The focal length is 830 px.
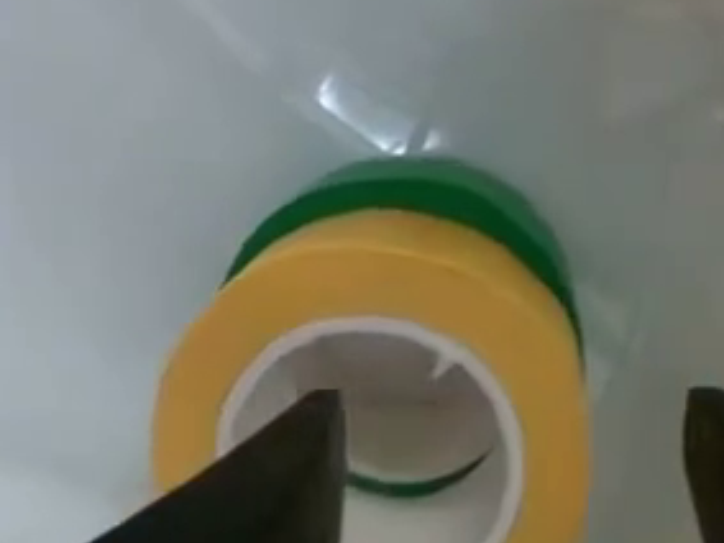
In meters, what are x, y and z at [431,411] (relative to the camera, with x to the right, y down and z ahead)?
(0.014, 0.027, 0.159)

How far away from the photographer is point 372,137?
15.8 cm

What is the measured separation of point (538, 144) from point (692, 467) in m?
0.07

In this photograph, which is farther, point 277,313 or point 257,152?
point 257,152

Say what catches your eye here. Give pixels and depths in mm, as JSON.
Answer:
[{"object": "green roll", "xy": [474, 195], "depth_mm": 134}, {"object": "yellow roll", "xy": [372, 426], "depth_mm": 160}]

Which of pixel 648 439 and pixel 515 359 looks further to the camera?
pixel 648 439

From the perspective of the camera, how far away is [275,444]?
0.288ft

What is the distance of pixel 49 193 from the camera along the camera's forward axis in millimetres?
174

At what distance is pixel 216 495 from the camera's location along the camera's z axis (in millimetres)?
76

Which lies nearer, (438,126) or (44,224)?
(438,126)

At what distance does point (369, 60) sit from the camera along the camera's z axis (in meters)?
0.15

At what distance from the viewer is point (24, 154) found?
0.569 ft

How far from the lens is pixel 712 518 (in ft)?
0.30

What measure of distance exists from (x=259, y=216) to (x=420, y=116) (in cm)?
3.7

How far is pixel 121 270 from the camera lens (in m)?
0.18

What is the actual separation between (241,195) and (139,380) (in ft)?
0.15

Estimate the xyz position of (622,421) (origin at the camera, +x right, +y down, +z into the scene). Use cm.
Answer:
(5.2, 3.0, 16.1)

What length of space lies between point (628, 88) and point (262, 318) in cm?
8.1
